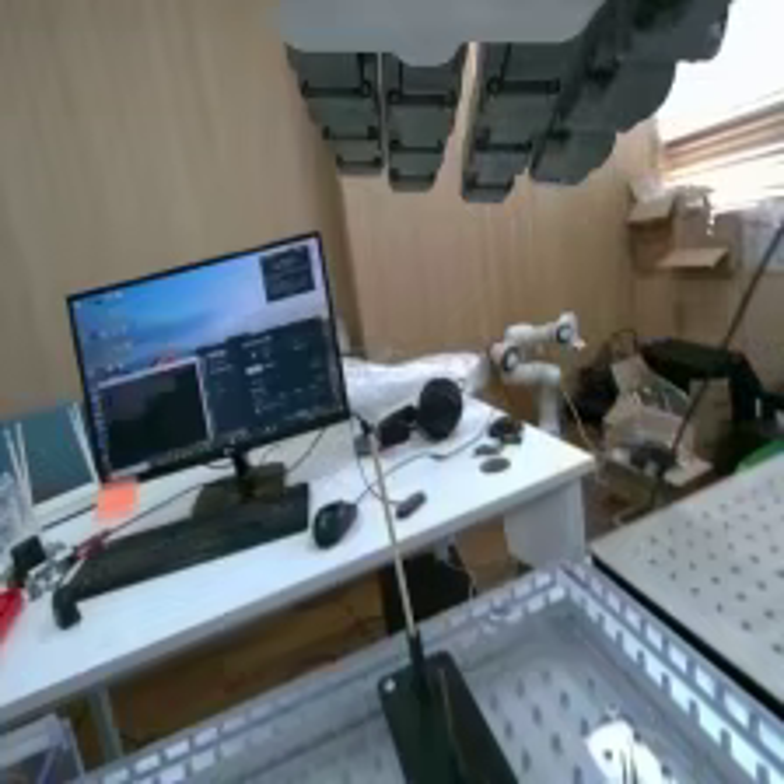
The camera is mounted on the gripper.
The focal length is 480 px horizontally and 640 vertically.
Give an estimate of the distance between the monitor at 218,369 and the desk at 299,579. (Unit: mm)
448 mm.
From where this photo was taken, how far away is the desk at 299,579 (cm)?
72.0 cm.
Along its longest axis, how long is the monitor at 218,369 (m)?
0.520 m.
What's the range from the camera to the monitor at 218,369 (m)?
1.013 m.
